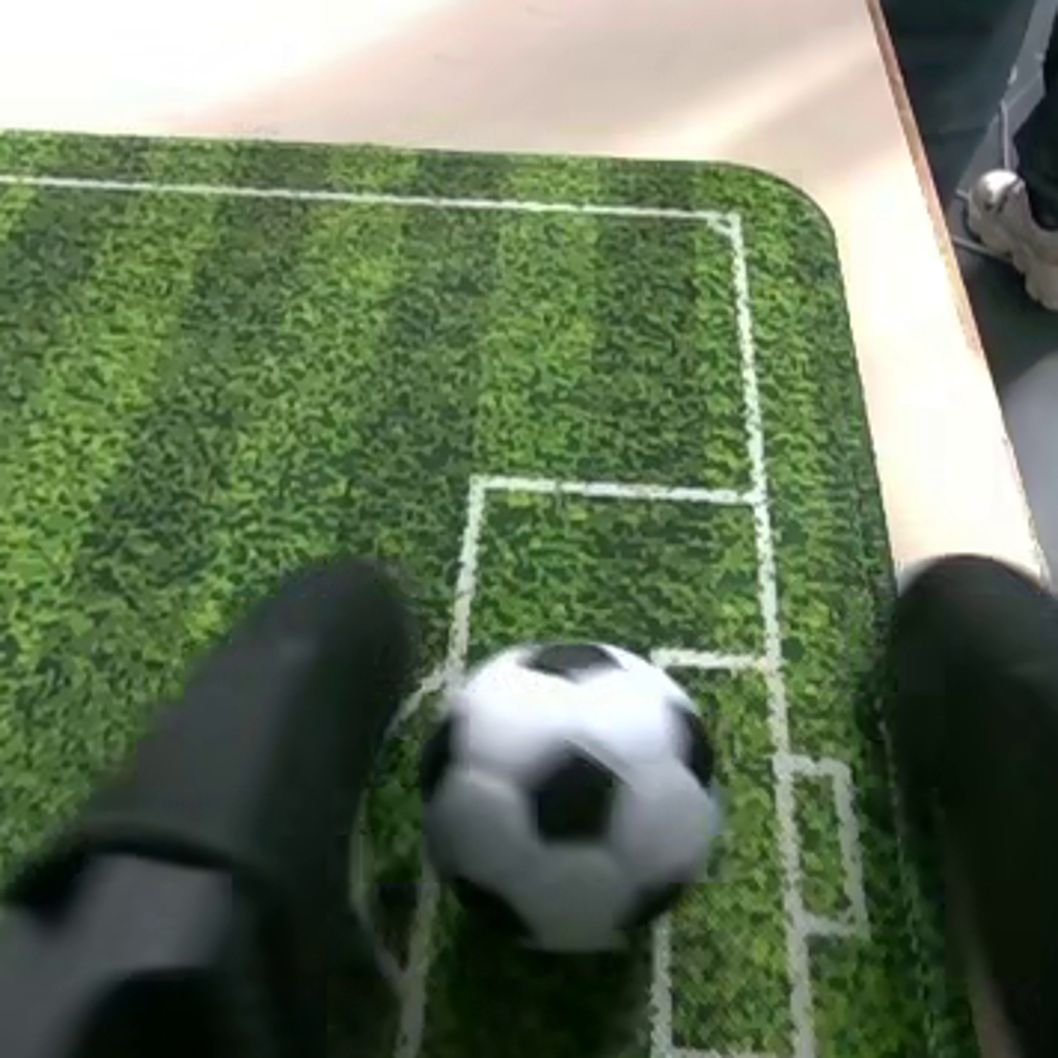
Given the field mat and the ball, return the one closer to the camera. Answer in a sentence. When the field mat and the ball are compared by distance to the camera, the closer is the ball.
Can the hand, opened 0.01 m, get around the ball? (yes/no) no
